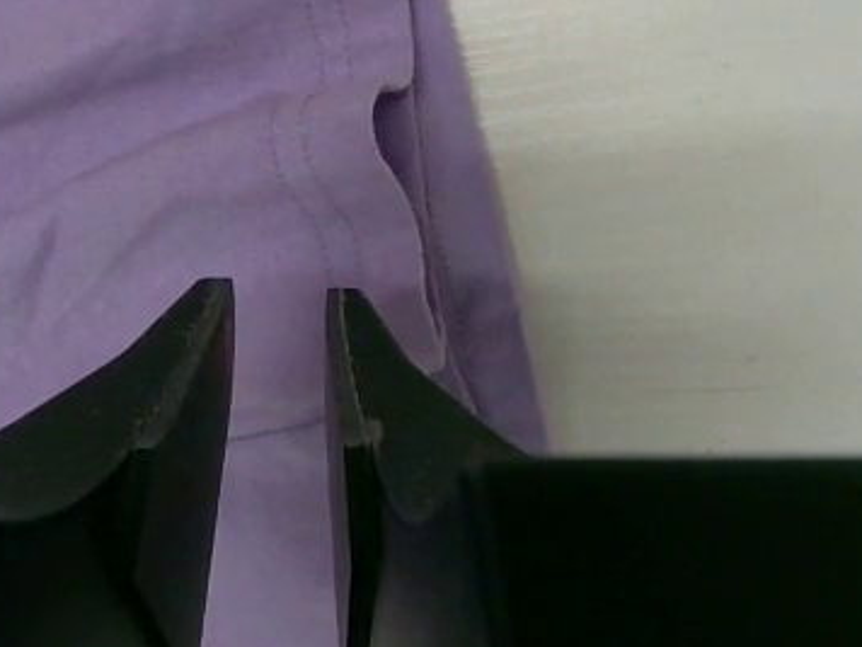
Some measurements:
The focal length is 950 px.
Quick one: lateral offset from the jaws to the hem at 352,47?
Right: 0.5 in
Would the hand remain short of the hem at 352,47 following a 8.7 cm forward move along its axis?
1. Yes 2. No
2.
